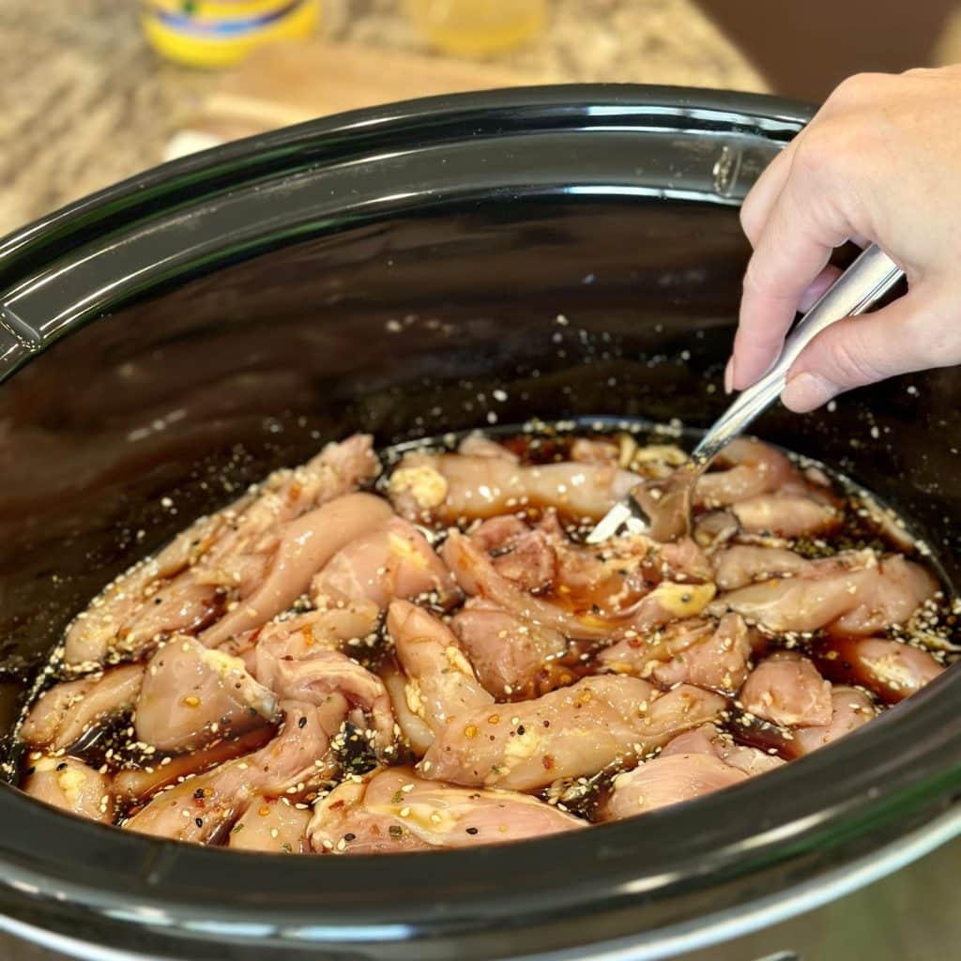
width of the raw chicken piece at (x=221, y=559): 4 cm
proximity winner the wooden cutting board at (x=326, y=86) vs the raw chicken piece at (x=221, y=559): The raw chicken piece
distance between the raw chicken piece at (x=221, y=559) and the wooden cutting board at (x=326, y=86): 31 cm
